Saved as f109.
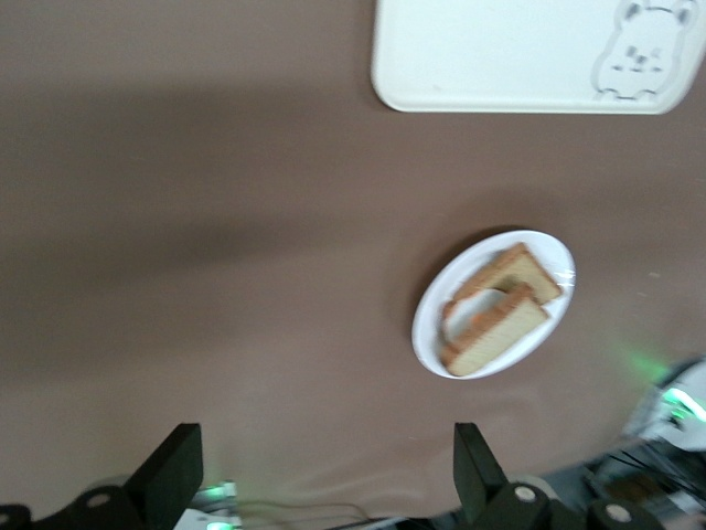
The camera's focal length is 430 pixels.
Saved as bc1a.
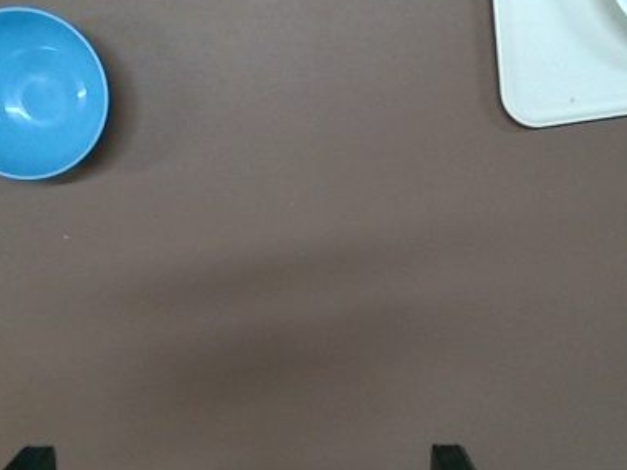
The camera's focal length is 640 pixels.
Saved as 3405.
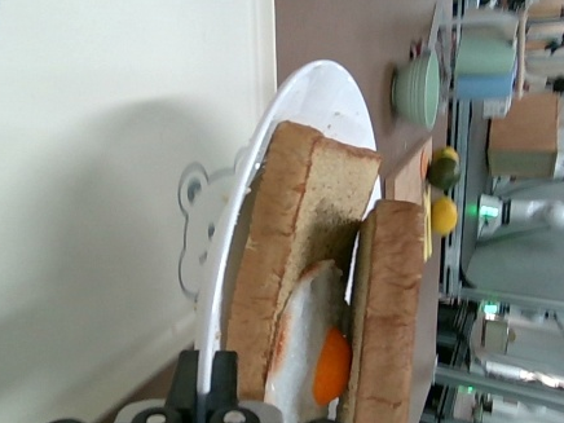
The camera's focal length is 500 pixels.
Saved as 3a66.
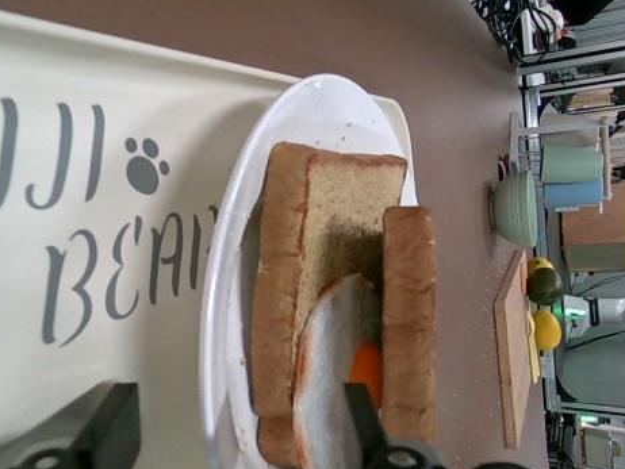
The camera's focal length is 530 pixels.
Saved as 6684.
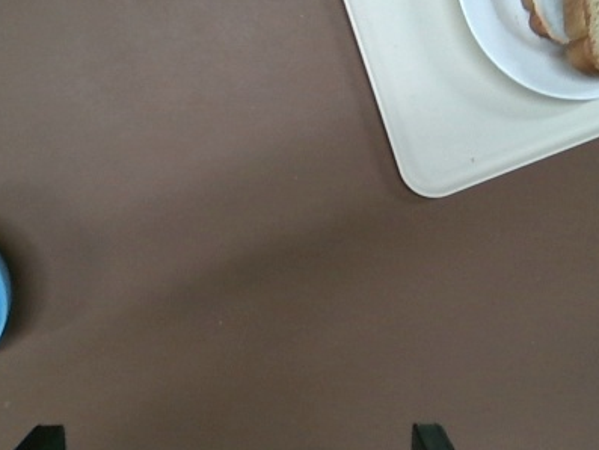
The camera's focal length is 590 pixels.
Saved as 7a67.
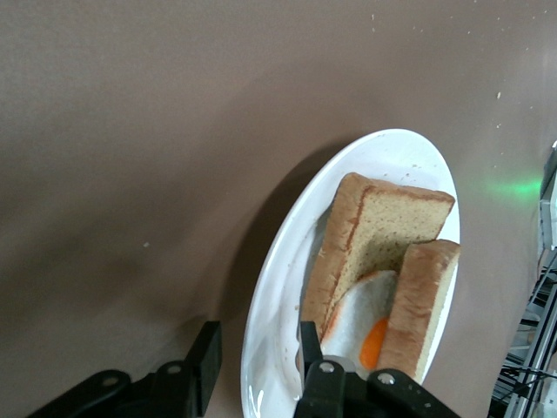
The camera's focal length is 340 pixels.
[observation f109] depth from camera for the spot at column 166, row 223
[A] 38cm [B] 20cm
A
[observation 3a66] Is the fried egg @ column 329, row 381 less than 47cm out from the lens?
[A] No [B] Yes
B
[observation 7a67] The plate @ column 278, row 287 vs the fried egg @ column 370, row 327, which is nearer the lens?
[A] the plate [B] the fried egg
A
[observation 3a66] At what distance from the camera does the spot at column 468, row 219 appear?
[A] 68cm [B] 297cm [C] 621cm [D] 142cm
A
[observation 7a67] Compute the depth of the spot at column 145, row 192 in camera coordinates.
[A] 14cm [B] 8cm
A
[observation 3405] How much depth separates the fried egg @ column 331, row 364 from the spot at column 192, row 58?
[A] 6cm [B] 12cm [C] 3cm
B
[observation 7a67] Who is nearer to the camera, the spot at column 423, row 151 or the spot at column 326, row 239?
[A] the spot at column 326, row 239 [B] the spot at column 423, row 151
A
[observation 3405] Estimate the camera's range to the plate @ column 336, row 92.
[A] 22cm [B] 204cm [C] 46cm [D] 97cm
A
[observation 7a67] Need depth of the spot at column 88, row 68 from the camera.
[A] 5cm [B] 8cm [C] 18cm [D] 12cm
D
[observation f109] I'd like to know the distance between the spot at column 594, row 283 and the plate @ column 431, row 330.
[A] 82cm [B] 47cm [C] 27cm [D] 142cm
C
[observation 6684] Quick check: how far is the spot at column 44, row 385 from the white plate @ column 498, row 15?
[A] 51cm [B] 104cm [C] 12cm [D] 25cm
A
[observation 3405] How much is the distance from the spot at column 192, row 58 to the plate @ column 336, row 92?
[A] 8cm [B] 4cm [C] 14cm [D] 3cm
C
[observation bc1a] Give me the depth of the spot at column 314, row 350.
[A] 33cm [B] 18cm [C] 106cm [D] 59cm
D
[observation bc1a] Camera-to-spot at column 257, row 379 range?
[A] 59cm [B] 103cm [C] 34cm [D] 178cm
A
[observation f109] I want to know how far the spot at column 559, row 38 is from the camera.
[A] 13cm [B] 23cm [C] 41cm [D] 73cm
C
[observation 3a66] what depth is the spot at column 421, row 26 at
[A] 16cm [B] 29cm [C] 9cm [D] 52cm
D
